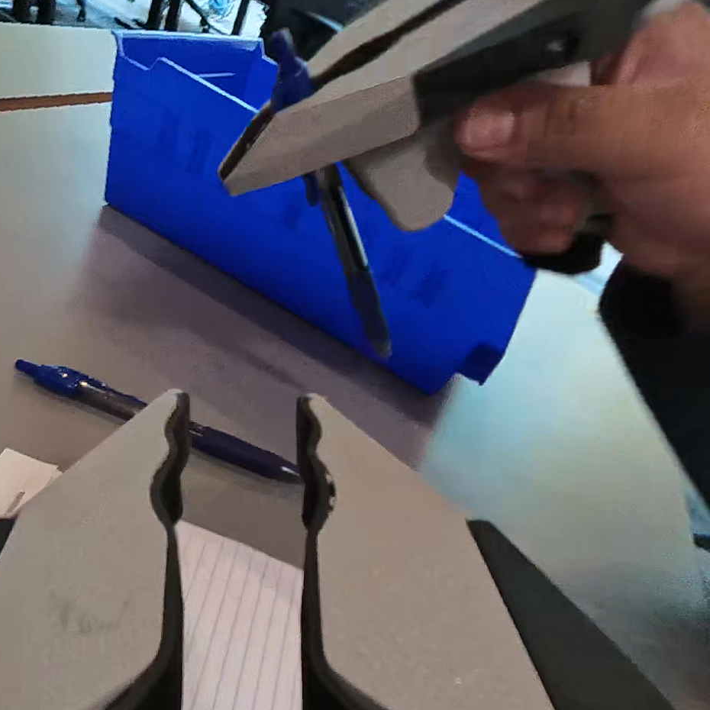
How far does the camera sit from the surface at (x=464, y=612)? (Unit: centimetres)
~7.8 cm

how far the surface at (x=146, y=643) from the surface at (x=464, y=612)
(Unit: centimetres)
~4.0 cm

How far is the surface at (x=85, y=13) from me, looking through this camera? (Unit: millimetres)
~3944 mm

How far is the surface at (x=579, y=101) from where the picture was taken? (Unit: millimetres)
~217 mm

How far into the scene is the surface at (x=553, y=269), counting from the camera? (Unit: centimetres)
~28.4 cm

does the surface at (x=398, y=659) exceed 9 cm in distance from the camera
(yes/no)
no

